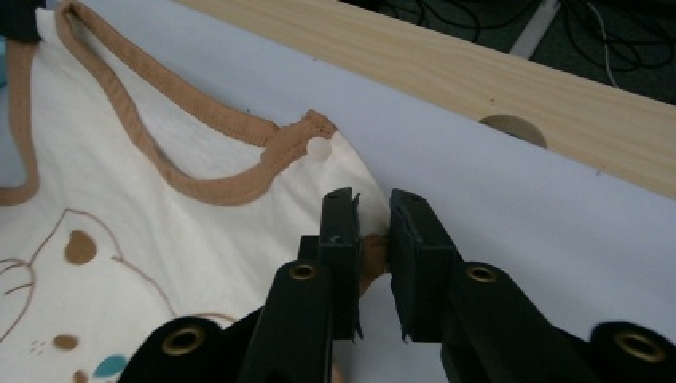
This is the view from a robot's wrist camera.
- Given the spot at (153, 27) and the spot at (369, 153), return the one farther from the camera.
- the spot at (153, 27)
- Is the spot at (340, 267) or the spot at (145, 227) the nearer one?
- the spot at (340, 267)
- What's the difference between how far the spot at (512, 133) is and how far the spot at (506, 190) is from the camera? Roughly is fine.
- 46 millimeters
- What's the z-distance of the spot at (503, 252) from the camera? Roughly is fine.
- 174 millimeters
- Can you measure the spot at (512, 133) to the spot at (145, 227)? Roughly is fine.
- 237 millimeters
- Tell me the distance between the spot at (503, 252) and the spot at (506, 190). Roughly is fine.
- 37 millimeters
